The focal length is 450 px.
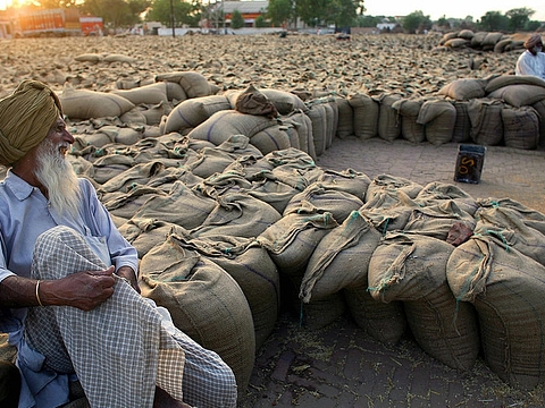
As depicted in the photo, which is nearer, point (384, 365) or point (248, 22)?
point (384, 365)

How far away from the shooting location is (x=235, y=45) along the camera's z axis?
24.1 metres

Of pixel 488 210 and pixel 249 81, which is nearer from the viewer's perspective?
pixel 488 210

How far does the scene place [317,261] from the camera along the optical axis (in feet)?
7.71

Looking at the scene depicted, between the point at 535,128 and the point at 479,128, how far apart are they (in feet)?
2.41

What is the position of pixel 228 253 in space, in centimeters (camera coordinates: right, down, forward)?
(-23, 26, 232)

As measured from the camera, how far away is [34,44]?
1029 inches

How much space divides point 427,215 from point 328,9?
61593mm

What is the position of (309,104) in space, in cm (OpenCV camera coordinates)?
(53, -144, 652)

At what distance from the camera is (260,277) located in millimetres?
2312

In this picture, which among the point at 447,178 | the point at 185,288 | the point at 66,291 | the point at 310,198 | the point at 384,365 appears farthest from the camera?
the point at 447,178

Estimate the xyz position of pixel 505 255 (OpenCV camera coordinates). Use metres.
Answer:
(1.12, 0.25, 2.20)

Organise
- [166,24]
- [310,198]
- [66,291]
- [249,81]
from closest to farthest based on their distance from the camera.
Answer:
[66,291], [310,198], [249,81], [166,24]

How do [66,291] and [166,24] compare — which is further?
[166,24]

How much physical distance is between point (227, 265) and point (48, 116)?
105 cm

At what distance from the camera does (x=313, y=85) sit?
8695 mm

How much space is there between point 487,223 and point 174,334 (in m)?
1.85

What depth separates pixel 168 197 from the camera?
9.45 ft

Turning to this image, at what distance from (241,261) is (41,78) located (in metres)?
10.1

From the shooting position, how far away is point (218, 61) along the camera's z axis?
15.2 meters

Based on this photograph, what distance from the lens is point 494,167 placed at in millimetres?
6162

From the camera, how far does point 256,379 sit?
7.65 ft

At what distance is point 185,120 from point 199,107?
0.23m
